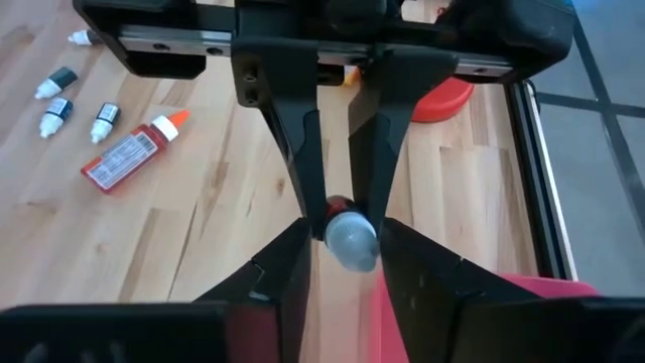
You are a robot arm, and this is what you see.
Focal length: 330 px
Prompt: Which lies at a shorter distance from the camera: point (172, 175) or point (579, 170)? Tell me briefly.
Response: Point (172, 175) is nearer.

Prompt: What distance separates point (286, 238) from the camera? Tell me briefly.
Response: Around 9.0 centimetres.

Prompt: Which is at a greater distance from the camera, point (619, 127) or point (143, 249)? Tell me briefly.
Response: Point (619, 127) is the more distant one.

Prompt: How much distance separates the camera from point (483, 81)? Tell me briefly.
Response: Point (483, 81) sits about 17.1 centimetres away.

Prompt: I'd like the distance from the camera to point (437, 177). Tell me briefly.
Response: It's about 37.6 centimetres away.

Prompt: How far is it from point (286, 238) over to point (437, 177)? Tell me briefly.
Response: They're about 32.1 centimetres apart.

